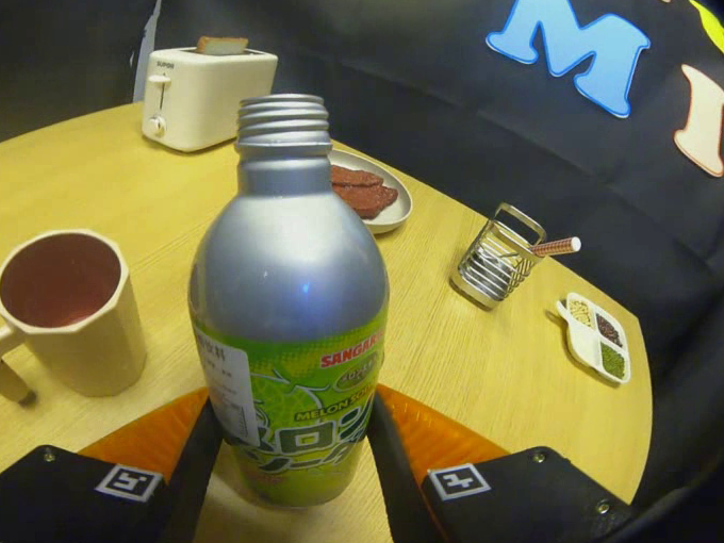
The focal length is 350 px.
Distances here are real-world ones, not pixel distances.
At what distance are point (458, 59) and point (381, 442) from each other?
0.702m

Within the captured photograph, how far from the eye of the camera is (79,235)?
156 millimetres

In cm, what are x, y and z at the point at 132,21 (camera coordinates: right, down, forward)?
(-61.1, -83.1, 57.3)

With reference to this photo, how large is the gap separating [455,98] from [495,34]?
0.186m

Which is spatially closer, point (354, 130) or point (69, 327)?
point (69, 327)

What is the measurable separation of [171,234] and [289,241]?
30.3 centimetres

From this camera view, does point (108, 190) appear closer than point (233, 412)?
No

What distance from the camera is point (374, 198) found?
44.7 cm

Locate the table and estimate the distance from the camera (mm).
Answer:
(120, 179), 365 mm

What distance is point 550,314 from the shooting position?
0.416 m

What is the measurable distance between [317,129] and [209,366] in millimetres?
84

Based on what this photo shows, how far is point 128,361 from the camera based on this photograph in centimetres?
17.1

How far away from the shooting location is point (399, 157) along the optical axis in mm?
695

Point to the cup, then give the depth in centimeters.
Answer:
[71, 309], 18.5 centimeters

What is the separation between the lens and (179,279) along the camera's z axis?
0.287 m

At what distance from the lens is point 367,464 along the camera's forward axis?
0.211 metres

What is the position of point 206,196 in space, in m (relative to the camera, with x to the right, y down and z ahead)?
(-0.187, -0.105, 0.384)

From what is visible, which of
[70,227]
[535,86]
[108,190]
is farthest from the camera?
[535,86]

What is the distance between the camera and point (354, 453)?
4.89 inches
